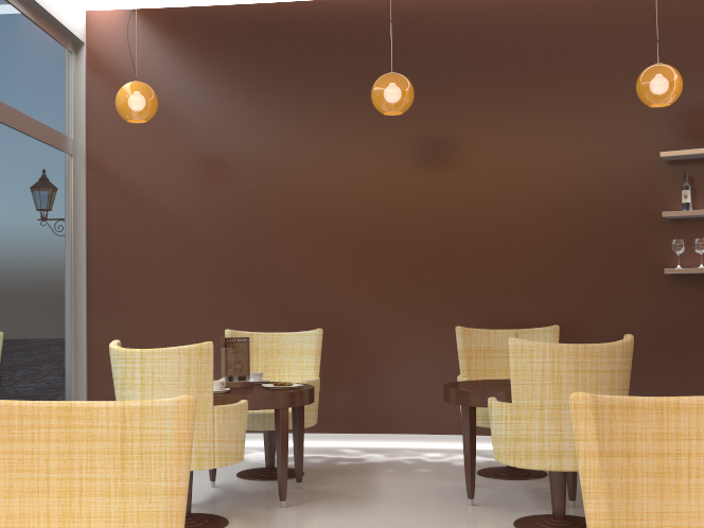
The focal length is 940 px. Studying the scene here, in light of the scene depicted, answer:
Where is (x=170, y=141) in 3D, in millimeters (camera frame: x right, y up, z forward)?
(-1581, 1064, 8091)

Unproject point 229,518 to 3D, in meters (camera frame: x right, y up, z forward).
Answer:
(-0.69, -1.43, 5.29)

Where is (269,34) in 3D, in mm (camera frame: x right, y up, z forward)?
(-712, 1985, 8081)

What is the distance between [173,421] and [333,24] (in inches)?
253

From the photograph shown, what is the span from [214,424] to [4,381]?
231cm

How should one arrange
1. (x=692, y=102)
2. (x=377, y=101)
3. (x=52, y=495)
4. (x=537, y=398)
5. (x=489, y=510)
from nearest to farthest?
1. (x=52, y=495)
2. (x=537, y=398)
3. (x=489, y=510)
4. (x=377, y=101)
5. (x=692, y=102)

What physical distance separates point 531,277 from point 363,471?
2144 millimetres

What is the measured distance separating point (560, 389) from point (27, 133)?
14.4ft

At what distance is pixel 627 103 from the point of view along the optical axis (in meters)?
7.44

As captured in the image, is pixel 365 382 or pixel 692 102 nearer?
pixel 692 102

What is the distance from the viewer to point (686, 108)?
725 centimetres

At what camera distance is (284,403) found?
557 centimetres

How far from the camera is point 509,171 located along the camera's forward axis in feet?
25.3

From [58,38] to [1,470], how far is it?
6.11 metres

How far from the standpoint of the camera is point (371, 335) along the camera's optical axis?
7.90 metres

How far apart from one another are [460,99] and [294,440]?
330 centimetres

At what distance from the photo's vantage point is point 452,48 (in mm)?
7863

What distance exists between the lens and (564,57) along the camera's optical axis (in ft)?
25.0

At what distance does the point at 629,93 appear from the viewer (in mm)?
7431

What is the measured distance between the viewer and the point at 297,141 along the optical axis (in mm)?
8027

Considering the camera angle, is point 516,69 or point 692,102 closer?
point 692,102

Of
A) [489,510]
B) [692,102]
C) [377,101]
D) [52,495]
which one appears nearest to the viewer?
[52,495]

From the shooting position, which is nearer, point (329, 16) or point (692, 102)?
point (692, 102)
